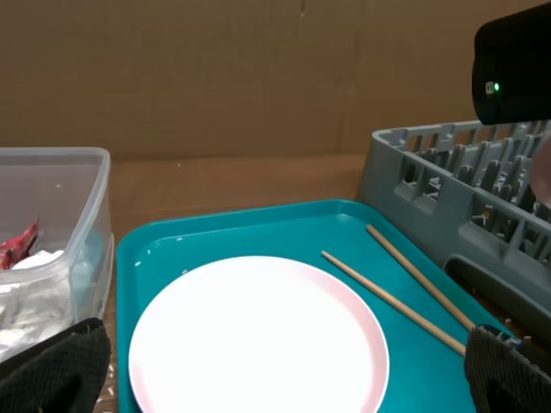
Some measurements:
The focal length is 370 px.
For the next grasp on the white plate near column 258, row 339, shift left or shift right?
Answer:
left
Is the tool tip left of the chopstick near column 381, row 293? Yes or no?
Answer:
yes
If we only count the gripper's forward direction, how far is the chopstick near column 381, row 293 from the fingertips?
Answer:
21.2 cm
how far ahead along the gripper direction is the white plate
Answer:
15.1 cm
